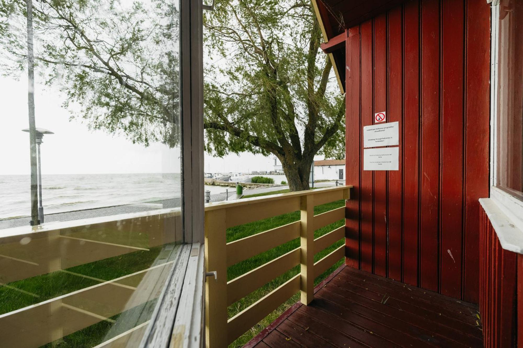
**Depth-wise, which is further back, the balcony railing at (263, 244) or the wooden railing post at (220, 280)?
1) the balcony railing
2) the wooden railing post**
1

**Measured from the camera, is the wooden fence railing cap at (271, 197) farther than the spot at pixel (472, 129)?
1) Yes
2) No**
2

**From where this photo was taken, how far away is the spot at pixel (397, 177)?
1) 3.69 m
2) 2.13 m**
2

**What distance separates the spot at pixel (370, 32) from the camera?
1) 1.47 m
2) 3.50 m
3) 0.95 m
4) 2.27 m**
4

